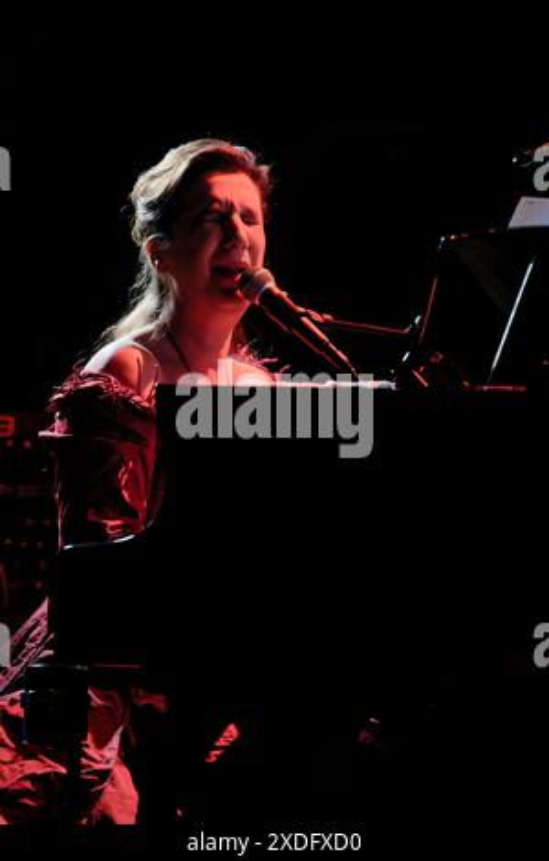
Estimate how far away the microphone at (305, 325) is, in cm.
375.7
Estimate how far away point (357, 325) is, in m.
3.740
